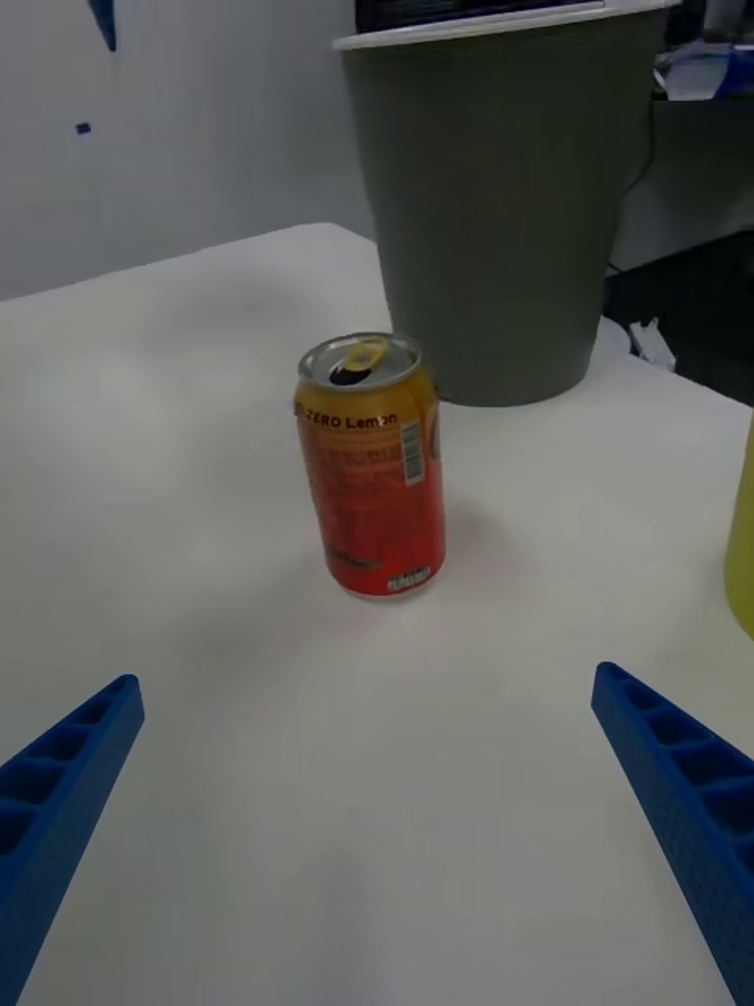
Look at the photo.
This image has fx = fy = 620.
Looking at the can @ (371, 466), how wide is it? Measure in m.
Approximately 0.060 m
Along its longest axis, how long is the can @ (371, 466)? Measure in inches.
Approximately 5.0 in
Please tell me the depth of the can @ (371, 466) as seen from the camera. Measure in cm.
Approximately 26.5 cm
